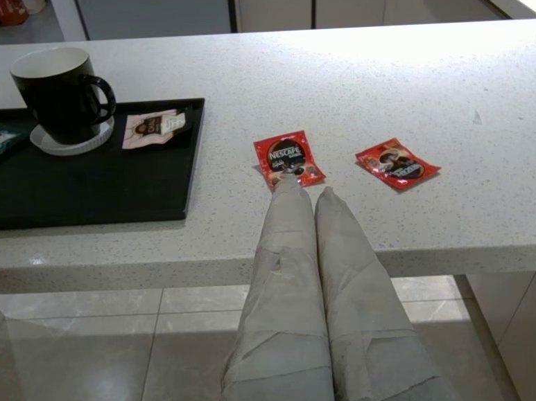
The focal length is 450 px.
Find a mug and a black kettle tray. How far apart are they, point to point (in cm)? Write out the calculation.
Mug: at (52, 73), depth ≈ 51.2 cm
Black kettle tray: at (33, 189), depth ≈ 50.8 cm
Offset across the image ≈ 13.5 cm
Depth offset = 51.2 - 50.8 = 0.4 cm
Straight-line distance = √(offset across the image² + depth offset²) = √(13.5² + 0.4²) = 13.5 cm
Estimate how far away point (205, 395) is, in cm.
123.5
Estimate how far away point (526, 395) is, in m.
1.131
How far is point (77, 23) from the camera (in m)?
1.971
